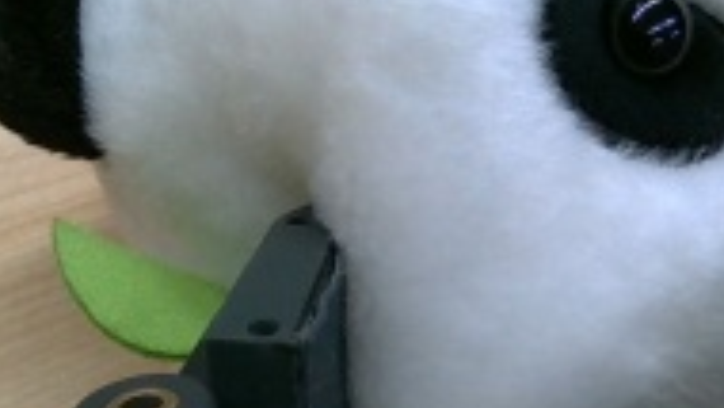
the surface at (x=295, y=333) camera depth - 0.074 m.
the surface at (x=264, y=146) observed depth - 0.104 m.
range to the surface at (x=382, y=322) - 0.088 m.
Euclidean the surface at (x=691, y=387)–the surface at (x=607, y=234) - 0.020 m.
